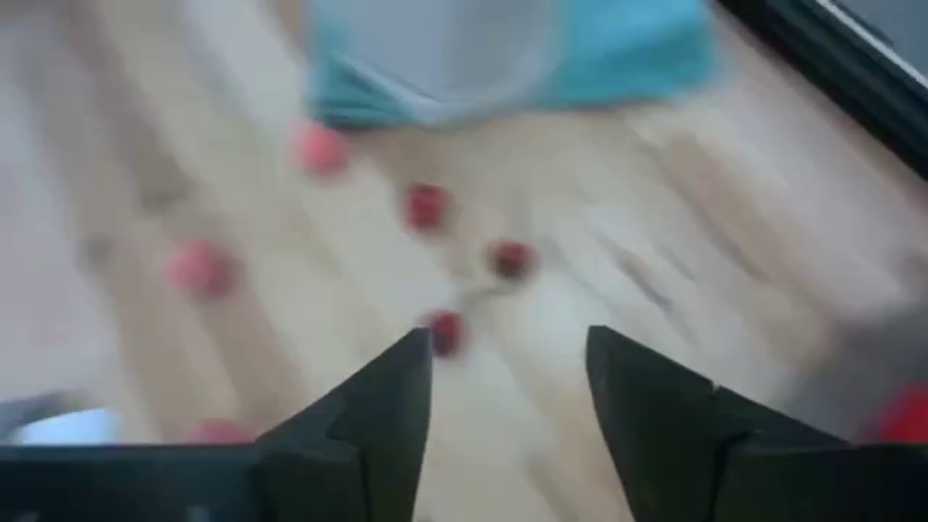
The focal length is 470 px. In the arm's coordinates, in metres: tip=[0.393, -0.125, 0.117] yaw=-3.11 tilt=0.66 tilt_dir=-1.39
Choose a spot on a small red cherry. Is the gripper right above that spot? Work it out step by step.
Small red cherry: at (514, 255)
Going straight down, the gripper lands at: (517, 377)
Error right in the picture ≈ 0.001 m
Error up in the picture ≈ 0.058 m
Picture right, in the arm's axes = (cos(yaw), sin(yaw)) = (cos(-3.11), sin(-3.11)) = (-1.000, -0.032)
Picture up, in the arm's axes = (-sin(yaw), cos(yaw)) = (0.032, -1.000)
Move = error right · picture right + error up · picture up = 0.001 · (-1.000, -0.032) + 0.058 · (0.032, -1.000) = (0.001, -0.058) m
Goal = tip + move = (0.393, -0.125) + (0.001, -0.058) = (0.394, -0.183) m
Length of the move = √(0.001² + (-0.058)²) = 0.058 m
Lined up (within 0.02 m)? 0.058 ≥ 0.02, so no
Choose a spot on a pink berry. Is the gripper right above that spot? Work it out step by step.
Pink berry: at (324, 150)
Going straight down, the gripper lands at: (517, 377)
Error right in the picture ≈ -0.105 m
Error up in the picture ≈ 0.125 m
Picture right, in the arm's axes = (cos(yaw), sin(yaw)) = (cos(-3.11), sin(-3.11)) = (-1.000, -0.032)
Picture up, in the arm's axes = (-sin(yaw), cos(yaw)) = (0.032, -1.000)
Move = error right · picture right + error up · picture up = -0.105 · (-1.000, -0.032) + 0.125 · (0.032, -1.000) = (0.109, -0.122) m
Goal = tip + move = (0.393, -0.125) + (0.109, -0.122) = (0.502, -0.247) m
Length of the move = √(0.109² + (-0.122)²) = 0.164 m
Lined up (within 0.02 m)? 0.164 ≥ 0.02, so no
